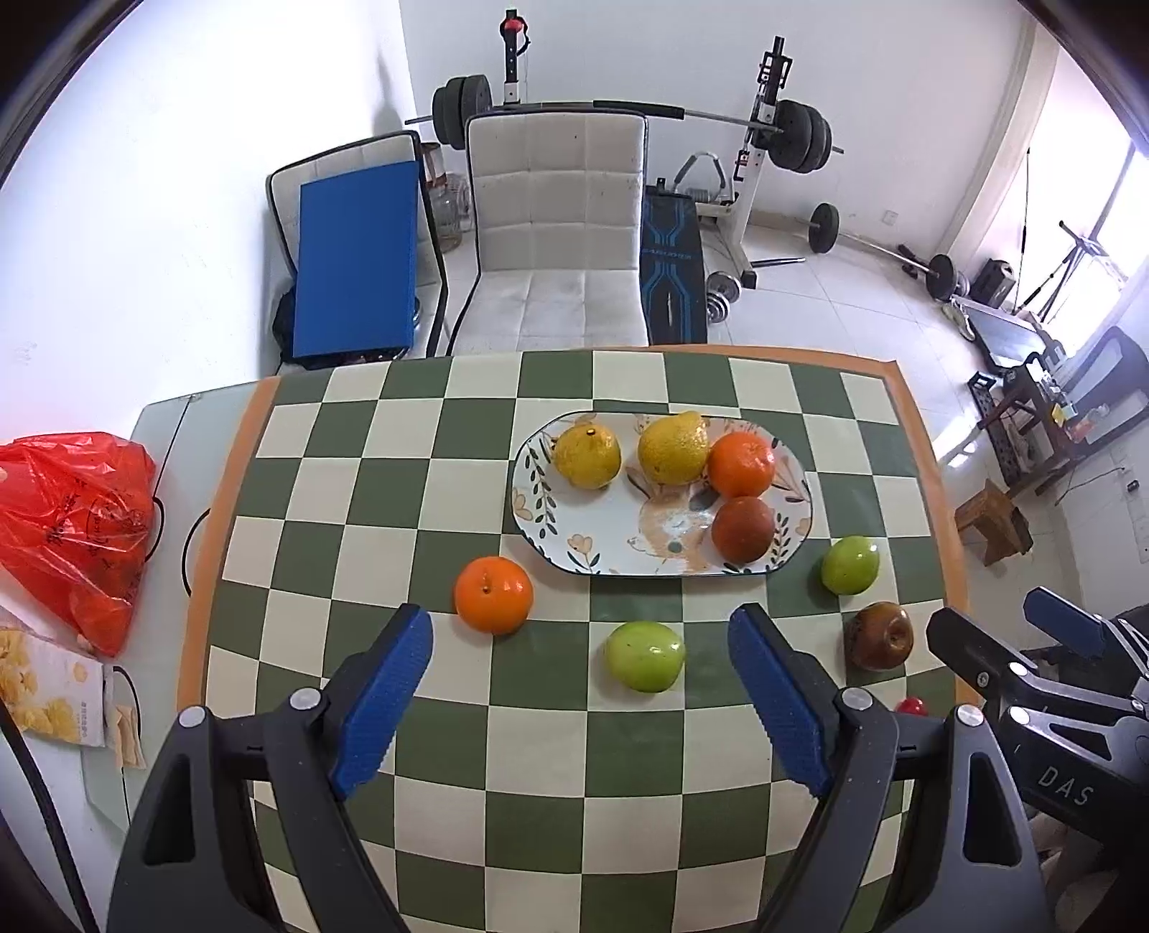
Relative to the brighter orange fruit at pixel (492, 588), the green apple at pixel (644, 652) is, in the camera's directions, 11.0 centimetres right, 4.2 centimetres down and 2.3 centimetres back.
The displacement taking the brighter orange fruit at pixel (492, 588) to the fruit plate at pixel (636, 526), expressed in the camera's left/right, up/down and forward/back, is 11.4 centimetres right, 4.0 centimetres up and 6.3 centimetres forward.
